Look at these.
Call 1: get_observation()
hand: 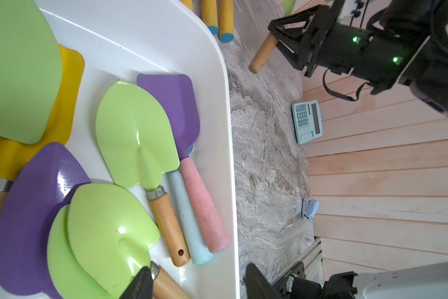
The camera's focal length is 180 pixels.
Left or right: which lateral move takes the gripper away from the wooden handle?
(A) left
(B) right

B

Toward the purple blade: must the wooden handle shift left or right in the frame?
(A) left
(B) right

A

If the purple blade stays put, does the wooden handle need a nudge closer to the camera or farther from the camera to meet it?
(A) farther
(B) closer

B

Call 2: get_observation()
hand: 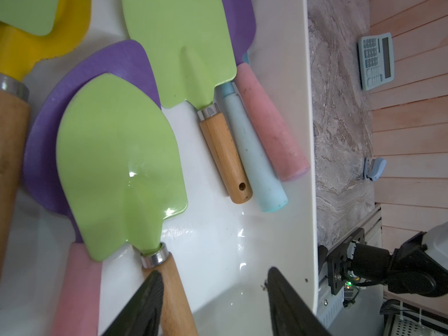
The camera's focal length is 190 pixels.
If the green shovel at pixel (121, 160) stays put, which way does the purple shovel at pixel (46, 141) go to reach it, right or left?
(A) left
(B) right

B

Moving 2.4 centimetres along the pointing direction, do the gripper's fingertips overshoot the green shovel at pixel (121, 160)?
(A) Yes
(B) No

B

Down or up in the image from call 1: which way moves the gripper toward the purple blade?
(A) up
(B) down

A

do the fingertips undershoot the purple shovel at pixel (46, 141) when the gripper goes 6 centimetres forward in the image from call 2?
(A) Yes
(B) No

B

